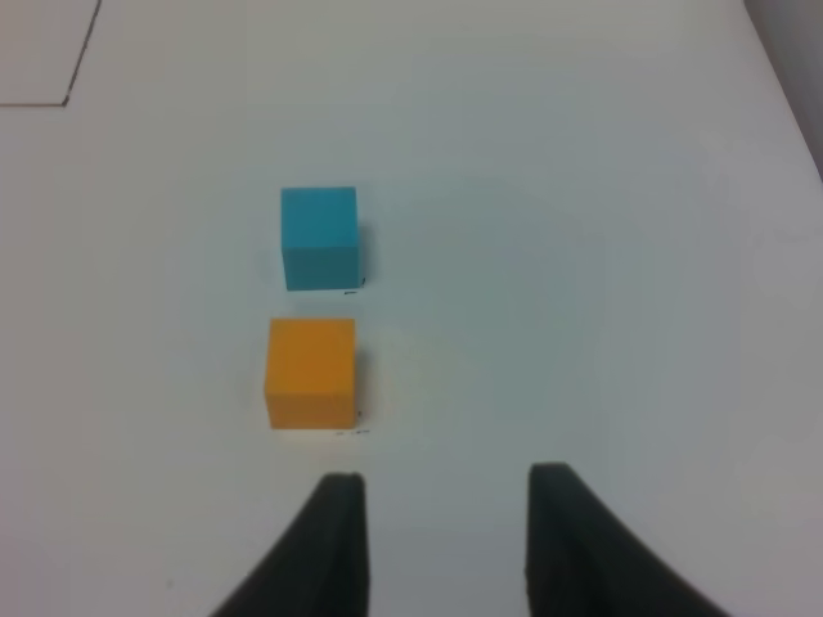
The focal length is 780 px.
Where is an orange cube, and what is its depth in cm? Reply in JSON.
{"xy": [310, 369], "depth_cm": 36.2}
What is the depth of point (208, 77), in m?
0.532
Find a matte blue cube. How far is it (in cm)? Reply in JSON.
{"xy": [318, 217], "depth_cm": 41.4}
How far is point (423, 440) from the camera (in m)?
0.390
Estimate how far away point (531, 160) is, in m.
0.508
